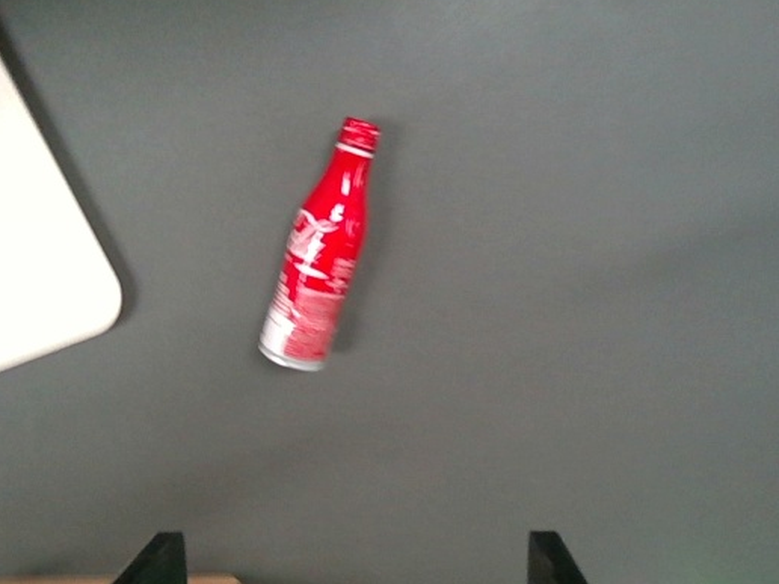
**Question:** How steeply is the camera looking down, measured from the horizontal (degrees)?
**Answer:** 76

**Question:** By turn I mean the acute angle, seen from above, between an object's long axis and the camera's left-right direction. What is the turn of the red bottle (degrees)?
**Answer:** 70

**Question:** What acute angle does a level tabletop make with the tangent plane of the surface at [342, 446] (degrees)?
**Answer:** 0

